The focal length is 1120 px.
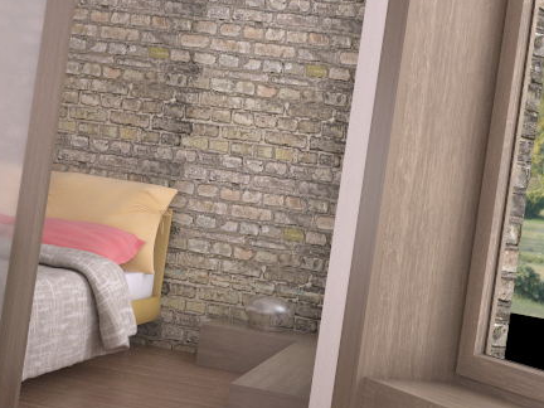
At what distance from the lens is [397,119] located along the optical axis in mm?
3591

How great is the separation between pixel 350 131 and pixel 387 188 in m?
0.33

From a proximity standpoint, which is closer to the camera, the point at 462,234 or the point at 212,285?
the point at 462,234

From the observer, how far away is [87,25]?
276 inches

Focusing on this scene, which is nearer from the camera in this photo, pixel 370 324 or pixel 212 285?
pixel 370 324

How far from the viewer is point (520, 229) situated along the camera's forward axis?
142 inches

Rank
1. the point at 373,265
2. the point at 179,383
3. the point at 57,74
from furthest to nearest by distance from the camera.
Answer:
the point at 179,383
the point at 57,74
the point at 373,265

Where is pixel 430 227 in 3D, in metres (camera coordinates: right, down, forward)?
(0.51, 0.08, 3.69)

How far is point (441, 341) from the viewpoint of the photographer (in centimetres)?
374

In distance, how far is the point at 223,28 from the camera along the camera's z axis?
22.5 feet

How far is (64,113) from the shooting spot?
7.03 meters

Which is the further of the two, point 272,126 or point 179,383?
point 272,126

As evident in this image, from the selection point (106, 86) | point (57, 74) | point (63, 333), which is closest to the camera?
point (57, 74)

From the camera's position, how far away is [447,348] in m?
3.76

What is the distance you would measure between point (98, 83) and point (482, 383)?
13.1 feet

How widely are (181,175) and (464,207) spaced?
3368 mm

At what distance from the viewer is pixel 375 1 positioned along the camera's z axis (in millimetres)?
3800

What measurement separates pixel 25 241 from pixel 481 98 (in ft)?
5.57

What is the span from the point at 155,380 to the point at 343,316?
2182mm

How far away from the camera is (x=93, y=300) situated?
551 centimetres

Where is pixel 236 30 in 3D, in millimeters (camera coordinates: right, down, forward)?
(-222, -1066, 6852)

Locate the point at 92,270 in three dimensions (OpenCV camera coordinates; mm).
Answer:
(-883, 325, 5458)

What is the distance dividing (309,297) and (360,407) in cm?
314
